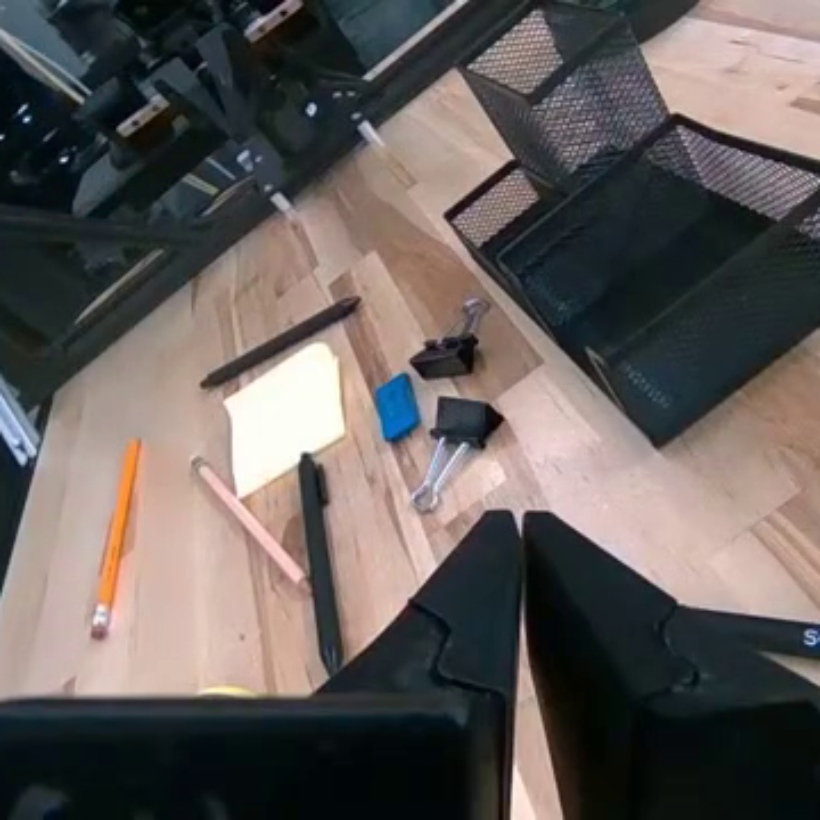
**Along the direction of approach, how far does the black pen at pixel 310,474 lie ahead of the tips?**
approx. 25.8 cm

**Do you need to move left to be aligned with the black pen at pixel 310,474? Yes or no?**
yes

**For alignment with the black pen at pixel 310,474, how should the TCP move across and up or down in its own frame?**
left 8.8 cm / down 11.2 cm

